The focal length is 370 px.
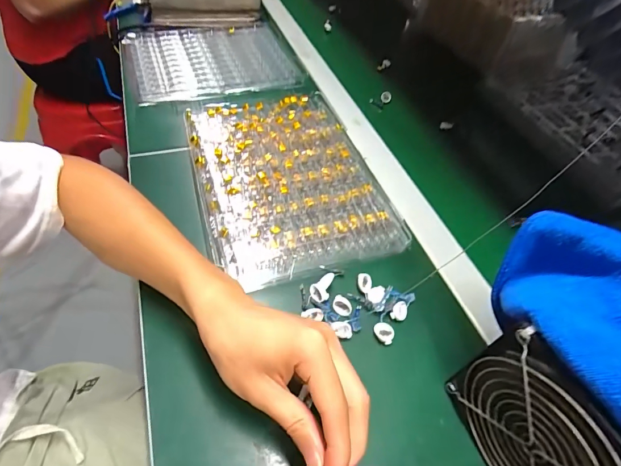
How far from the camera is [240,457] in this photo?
267 mm

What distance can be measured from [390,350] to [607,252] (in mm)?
177

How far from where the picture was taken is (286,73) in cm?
56.8

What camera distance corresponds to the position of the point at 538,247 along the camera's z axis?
0.261 meters

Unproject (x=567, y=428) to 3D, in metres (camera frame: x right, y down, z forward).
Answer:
(0.143, 0.109, 0.216)

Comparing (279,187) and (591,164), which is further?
(591,164)

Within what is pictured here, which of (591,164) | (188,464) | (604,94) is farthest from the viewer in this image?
(604,94)

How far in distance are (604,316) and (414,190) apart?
0.946 ft

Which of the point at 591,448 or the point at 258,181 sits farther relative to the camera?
the point at 258,181

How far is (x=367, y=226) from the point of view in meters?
0.391

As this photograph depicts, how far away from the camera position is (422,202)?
0.471 meters

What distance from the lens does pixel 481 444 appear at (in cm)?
28.4

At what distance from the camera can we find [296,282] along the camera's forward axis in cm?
36.0

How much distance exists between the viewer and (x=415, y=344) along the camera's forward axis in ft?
1.128

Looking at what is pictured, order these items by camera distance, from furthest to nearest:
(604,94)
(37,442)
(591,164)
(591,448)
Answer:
1. (604,94)
2. (591,164)
3. (37,442)
4. (591,448)

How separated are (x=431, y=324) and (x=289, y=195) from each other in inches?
7.68

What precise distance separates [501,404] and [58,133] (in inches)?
20.80

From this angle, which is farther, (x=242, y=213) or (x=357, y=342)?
(x=242, y=213)

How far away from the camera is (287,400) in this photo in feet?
0.775

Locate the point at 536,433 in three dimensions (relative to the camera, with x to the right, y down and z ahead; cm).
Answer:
(13.8, 12.3, 23.6)

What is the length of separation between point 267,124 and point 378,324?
0.942 feet

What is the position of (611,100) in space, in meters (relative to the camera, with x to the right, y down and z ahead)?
(0.480, -0.212, 0.622)

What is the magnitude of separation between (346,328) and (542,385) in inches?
5.92
